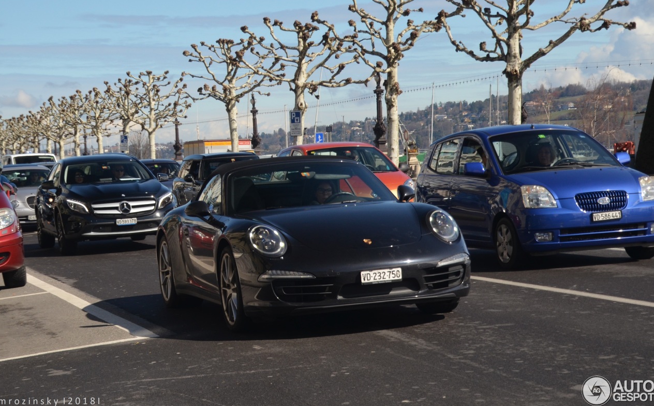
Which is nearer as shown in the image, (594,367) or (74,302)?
(594,367)

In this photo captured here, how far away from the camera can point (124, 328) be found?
821 centimetres

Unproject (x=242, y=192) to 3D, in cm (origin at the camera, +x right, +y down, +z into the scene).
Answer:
(-73, -9, 820)

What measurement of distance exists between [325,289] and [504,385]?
1957 millimetres

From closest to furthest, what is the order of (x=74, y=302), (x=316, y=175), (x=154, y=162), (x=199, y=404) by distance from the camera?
(x=199, y=404) → (x=316, y=175) → (x=74, y=302) → (x=154, y=162)

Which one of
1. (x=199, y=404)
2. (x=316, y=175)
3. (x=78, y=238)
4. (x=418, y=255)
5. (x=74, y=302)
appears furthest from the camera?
(x=78, y=238)

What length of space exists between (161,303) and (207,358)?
3225mm

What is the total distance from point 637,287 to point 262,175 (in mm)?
3674

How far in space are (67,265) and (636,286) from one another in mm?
9090

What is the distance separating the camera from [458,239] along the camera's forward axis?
292 inches

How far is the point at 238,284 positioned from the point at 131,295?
11.5 ft

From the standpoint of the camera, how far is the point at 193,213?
8055 mm

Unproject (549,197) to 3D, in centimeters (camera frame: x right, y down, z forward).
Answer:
(247, -7, 1060)

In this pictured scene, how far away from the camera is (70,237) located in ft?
54.2

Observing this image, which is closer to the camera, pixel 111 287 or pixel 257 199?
pixel 257 199

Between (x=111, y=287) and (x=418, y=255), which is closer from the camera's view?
(x=418, y=255)

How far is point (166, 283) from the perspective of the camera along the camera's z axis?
371 inches

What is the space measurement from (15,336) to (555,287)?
5042 mm

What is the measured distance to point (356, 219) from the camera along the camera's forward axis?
7367mm

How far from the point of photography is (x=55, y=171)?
18.3 m

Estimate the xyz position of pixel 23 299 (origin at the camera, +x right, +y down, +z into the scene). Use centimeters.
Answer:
(-347, 110, 1090)

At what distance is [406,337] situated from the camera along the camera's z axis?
6.94 meters

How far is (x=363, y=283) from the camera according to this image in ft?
22.6
